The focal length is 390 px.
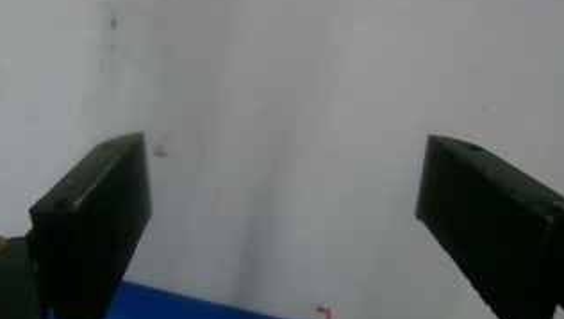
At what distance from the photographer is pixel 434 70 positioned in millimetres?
205

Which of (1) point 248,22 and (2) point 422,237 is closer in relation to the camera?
(1) point 248,22

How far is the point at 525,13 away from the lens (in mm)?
200

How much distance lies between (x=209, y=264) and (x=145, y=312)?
44 millimetres

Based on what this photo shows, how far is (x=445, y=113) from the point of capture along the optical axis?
0.210m

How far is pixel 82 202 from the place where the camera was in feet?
0.223

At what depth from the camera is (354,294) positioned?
0.755 ft

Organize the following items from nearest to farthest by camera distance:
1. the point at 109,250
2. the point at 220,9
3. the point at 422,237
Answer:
the point at 109,250 < the point at 220,9 < the point at 422,237

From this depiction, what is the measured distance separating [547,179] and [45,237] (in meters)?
0.235

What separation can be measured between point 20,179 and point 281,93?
0.164 meters

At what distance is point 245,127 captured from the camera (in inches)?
8.32

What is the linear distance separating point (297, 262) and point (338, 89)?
3.96 inches

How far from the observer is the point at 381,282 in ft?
0.749

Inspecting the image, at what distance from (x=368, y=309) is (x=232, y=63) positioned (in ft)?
0.525

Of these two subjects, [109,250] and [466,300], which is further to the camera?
[466,300]

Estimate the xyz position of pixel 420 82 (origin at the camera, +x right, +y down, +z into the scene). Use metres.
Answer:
(0.071, -0.040, 0.206)

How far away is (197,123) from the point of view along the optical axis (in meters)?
0.211

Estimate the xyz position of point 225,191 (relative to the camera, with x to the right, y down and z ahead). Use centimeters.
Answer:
(-3.2, 1.8, 21.8)

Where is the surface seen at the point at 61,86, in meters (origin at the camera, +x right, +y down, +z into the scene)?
(-0.126, -0.042, 0.207)

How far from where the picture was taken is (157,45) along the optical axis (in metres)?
0.203

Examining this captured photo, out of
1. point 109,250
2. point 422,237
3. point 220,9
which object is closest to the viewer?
point 109,250

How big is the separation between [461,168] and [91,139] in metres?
0.194

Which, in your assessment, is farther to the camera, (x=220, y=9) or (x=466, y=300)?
(x=466, y=300)
